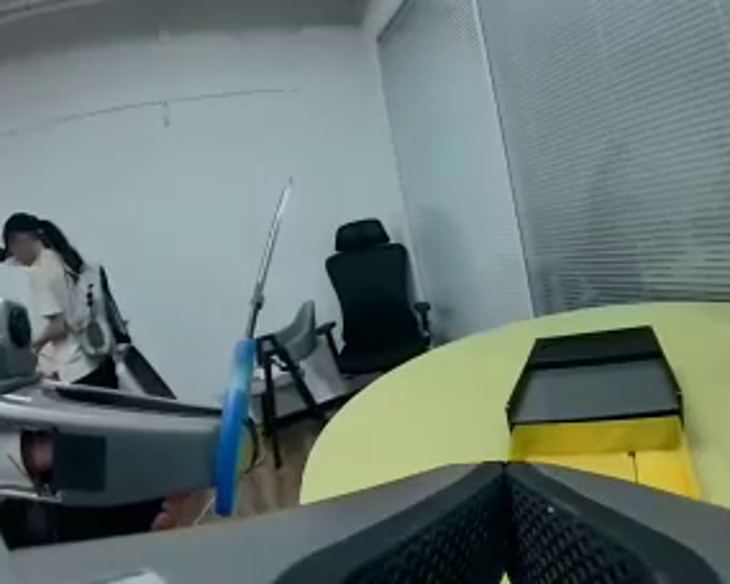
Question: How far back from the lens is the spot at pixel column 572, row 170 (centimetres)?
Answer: 110.0 cm.

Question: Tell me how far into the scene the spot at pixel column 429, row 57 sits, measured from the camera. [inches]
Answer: 70.3 in.

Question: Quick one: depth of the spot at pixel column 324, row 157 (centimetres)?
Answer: 248.0 cm.

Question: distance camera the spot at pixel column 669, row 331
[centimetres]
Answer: 62.5 cm.

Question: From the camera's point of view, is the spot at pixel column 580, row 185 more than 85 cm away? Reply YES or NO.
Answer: YES.

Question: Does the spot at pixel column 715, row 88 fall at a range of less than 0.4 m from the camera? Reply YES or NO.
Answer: NO.

